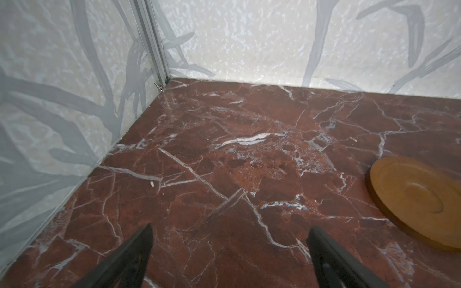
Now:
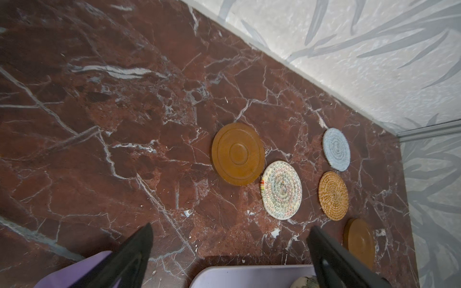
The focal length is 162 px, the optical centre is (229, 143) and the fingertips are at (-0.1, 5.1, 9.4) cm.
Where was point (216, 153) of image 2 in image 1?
[387, 201]
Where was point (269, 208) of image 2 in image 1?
out of view
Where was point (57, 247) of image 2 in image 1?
out of view
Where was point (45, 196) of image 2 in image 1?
[211, 275]
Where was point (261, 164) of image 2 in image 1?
out of view
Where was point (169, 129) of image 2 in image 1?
[308, 180]
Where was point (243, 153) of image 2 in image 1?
[427, 194]
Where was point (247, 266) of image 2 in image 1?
out of view
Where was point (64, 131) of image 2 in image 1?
[217, 198]
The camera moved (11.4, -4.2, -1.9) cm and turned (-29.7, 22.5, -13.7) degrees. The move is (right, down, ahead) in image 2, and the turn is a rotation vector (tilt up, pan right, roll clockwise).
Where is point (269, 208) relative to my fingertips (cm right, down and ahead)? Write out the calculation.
Match in image 1: out of view, so can't triangulate
Depth by eye ≈ 30.7 cm
Right of the camera ≈ 7.6 cm
Down from the camera ≈ 11.6 cm
From the fingertips = (right, down, depth) - fingertips = (7.6, 11.6, 30.7) - (-0.1, 5.1, 9.4) = (7.7, 6.5, 21.3) cm
If I closed now, would that point be between the fingertips? no
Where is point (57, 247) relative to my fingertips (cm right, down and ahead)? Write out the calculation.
Match in image 1: out of view, so can't triangulate
Depth by eye ≈ 18.4 cm
Right of the camera ≈ -19.6 cm
Down from the camera ≈ 11.1 cm
From the fingertips = (right, down, depth) - fingertips = (-19.6, 11.1, 18.4) - (-0.1, 5.1, 9.4) = (-19.5, 6.0, 9.0) cm
If I closed now, would that point be between the fingertips? no
